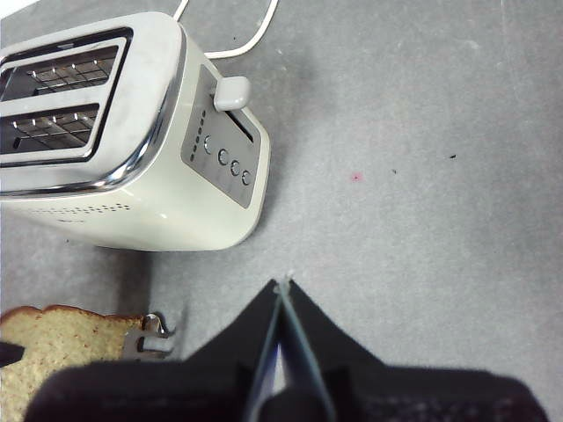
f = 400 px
**Question:** Say someone nudges the toaster at (134, 149) straight away from the middle of the picture. Would it slide right or left?
**Answer:** Left.

**Question:** If the gripper pulled the toaster at (134, 149) sideways toward itself, which way would the toaster at (134, 149) slide, right or left, from the camera's view?
**Answer:** Right.

**Question:** To decrease the gap between the button at (223, 154) and the bread slice at (59, 336) by moving only the button at (223, 154), do I sweep it left or right in the image?
**Answer:** Left.

**Question:** Sliding the button at (223, 154) straight sideways in the image until it meets the bread slice at (59, 336), which direction would it travel: right or left?
**Answer:** Left.

**Question:** Suppose the image is a map with north at the top. Is the button at (223, 154) north of the bread slice at (59, 336)?
**Answer:** Yes.

